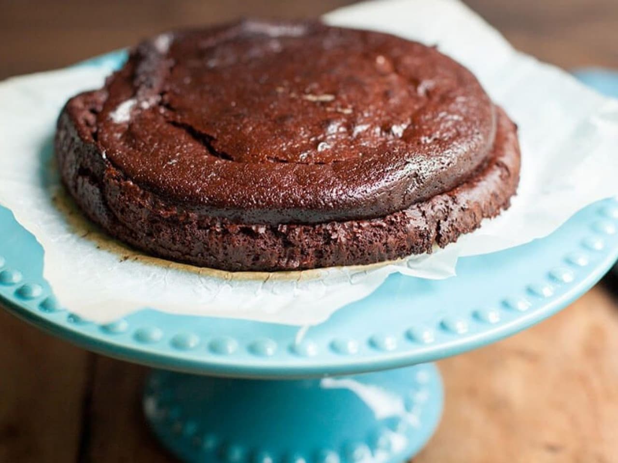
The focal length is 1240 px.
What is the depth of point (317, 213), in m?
0.51
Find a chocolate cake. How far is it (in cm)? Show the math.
Pixel: (286, 147)
Endpoints: (55, 147), (519, 154)
Size in pixels = √((519 - 55)² + (154 - 147)²) = 464 px
Physical size ≈ 20.3 cm
Depth = focal length · physical size / size in pixels = 1240 · 20.3 / 464 = 54.2 cm
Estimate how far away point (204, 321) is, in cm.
48.1
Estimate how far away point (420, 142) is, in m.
0.54
